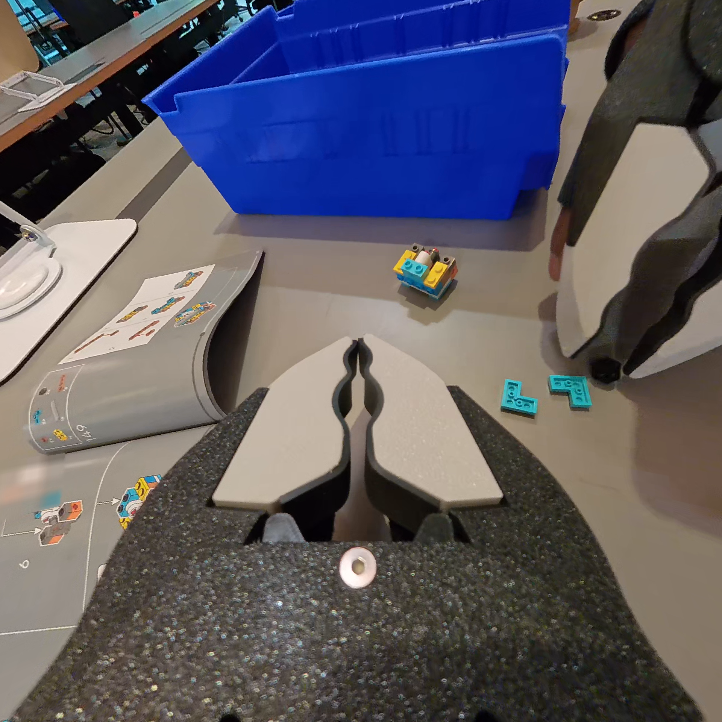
How far does the point at (458, 454) lie from the point of view of this shot? Give it in mm.
74
How far back is the point at (246, 382) relative to the point at (625, 243), as seen by the camera? Give it in mm.
87
Distance of the point at (627, 368) from the lens? Give it in mm.
143
depth from camera for the point at (240, 476)
Give it in mm.
69
What is the depth value of the point at (530, 412)? Give it in mm.
150
What's the distance from my viewpoint to the point at (391, 653)? Give it in mm.
41
